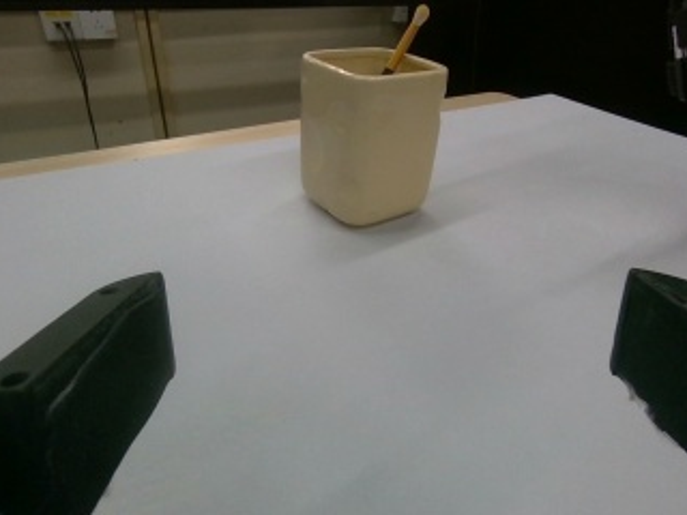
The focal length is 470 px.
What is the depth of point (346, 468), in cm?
19.1
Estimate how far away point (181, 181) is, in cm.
39.5
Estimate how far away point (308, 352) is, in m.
0.243
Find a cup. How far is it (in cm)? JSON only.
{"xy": [370, 134], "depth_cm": 29.9}
